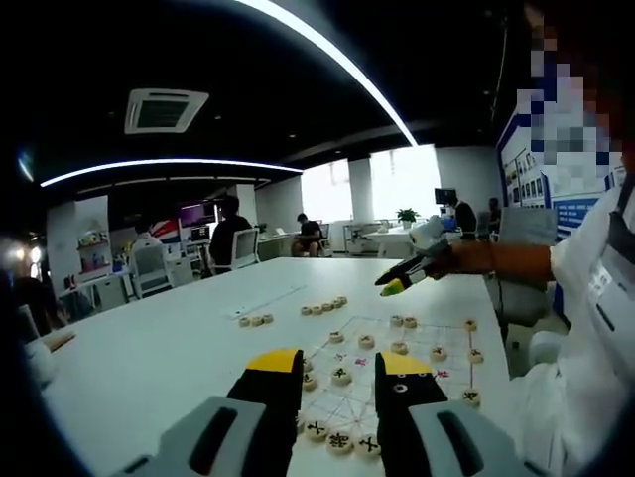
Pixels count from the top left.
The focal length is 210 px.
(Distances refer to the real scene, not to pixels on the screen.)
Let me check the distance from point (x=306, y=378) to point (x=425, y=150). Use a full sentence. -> Point (x=306, y=378) and point (x=425, y=150) are 197.6 inches apart.
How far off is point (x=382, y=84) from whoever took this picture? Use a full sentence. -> The distance from the camera to point (x=382, y=84) is 84.1 inches.
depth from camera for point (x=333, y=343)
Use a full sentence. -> The distance between the lens and point (x=333, y=343) is 13.8 inches.
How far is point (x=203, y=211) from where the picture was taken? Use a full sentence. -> Point (x=203, y=211) appears at a camera distance of 107.1 inches.
